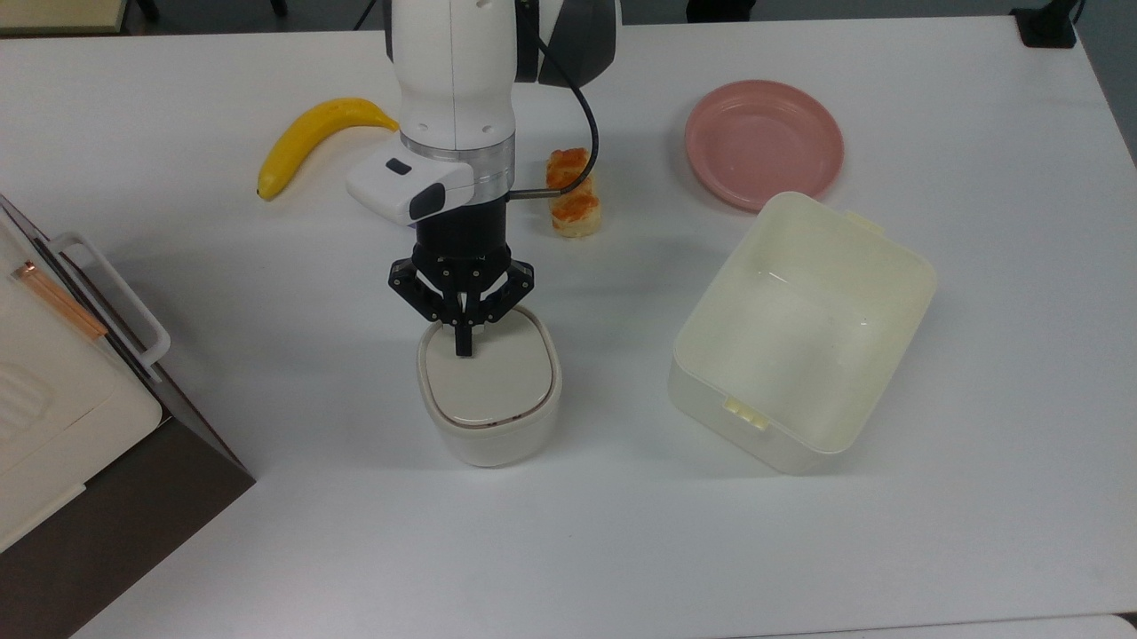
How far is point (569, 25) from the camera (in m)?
0.607
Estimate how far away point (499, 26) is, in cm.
53.3
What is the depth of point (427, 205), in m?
0.578
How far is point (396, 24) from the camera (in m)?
0.544
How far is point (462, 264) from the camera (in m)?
0.677
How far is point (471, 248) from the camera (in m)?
0.638
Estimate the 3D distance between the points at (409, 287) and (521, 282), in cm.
9.7
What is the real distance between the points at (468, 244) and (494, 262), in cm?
4.7
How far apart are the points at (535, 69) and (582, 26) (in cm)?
5.3
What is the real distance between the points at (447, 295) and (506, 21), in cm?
24.5
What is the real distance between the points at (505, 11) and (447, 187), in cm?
12.9
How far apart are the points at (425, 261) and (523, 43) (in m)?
0.195
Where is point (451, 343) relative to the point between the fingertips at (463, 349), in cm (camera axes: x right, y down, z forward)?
-0.9, -0.5, -1.4
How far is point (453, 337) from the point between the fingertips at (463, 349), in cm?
2.3
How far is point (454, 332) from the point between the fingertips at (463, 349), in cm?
2.9
